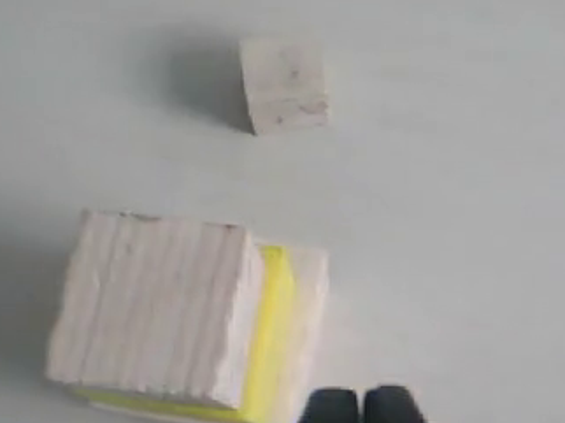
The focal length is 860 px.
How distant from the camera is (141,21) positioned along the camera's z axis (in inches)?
19.28

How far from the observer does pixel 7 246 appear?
45.5 cm

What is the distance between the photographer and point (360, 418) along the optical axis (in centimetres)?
10.5

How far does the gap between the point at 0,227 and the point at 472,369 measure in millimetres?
250

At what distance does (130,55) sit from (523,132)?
0.217 metres

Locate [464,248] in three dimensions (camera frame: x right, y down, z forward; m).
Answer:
(0.092, 0.019, 0.433)

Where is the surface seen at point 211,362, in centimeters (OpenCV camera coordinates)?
(-1.9, 4.1, 23.7)

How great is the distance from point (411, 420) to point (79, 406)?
349 millimetres

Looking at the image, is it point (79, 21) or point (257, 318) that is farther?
point (79, 21)

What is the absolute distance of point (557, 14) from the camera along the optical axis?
0.468m

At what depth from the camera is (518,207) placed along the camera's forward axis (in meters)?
0.437

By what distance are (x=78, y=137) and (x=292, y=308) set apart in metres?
0.192

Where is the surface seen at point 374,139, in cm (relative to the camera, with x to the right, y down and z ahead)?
(4.9, -3.8, 45.6)

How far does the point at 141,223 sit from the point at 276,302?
0.209 ft

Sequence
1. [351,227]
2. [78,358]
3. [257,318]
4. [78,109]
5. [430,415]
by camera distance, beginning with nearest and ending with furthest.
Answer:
[78,358] < [257,318] < [430,415] < [351,227] < [78,109]

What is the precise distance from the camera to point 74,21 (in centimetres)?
49.3

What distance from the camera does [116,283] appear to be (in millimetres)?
245

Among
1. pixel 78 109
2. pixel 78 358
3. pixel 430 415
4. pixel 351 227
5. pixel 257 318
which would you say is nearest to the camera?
pixel 78 358

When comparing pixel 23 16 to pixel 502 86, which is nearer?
pixel 502 86

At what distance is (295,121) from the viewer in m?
0.445

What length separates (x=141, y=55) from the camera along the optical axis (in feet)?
1.585

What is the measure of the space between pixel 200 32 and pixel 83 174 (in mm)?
101

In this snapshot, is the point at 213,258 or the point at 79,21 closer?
the point at 213,258
